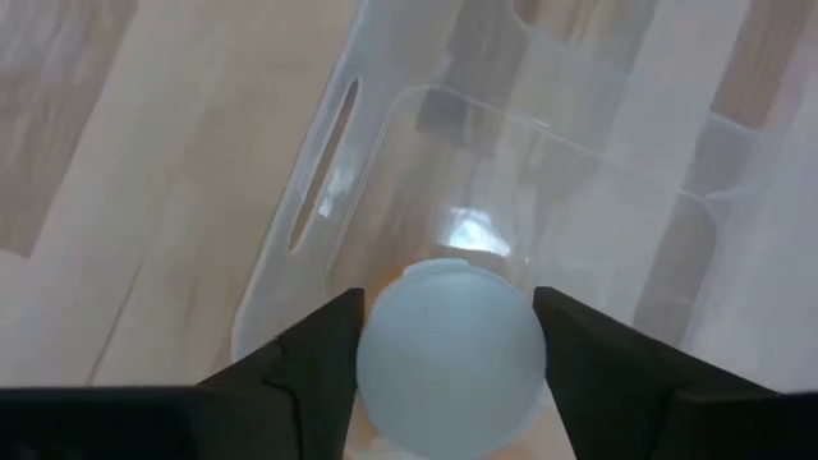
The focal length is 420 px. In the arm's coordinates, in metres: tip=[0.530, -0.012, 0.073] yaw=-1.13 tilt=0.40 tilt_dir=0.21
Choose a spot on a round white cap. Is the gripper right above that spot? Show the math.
Round white cap: pixel (447, 337)
Where the gripper would land: (449, 302)
Error right in the picture: about -0.003 m
Error up in the picture: about -0.006 m
Picture right, in the arm's axes = (cos(yaw), sin(yaw)) = (cos(-1.13), sin(-1.13)) = (0.427, -0.904)
Picture up, in the arm's axes = (-sin(yaw), cos(yaw)) = (0.904, 0.427)
Move = error right * picture right + error up * picture up = -0.003 * (0.427, -0.904) + (-0.006) * (0.904, 0.427) = (-0.007, 0.000) m
Goal = tip + move = (0.530, -0.012) + (-0.007, 0.000) = (0.523, -0.012) m
Distance to move = sqrt((-0.007)^2 + 0.000^2) = 0.007 m
Lined up (within 0.02 m)? 0.007 < 0.02, so yes
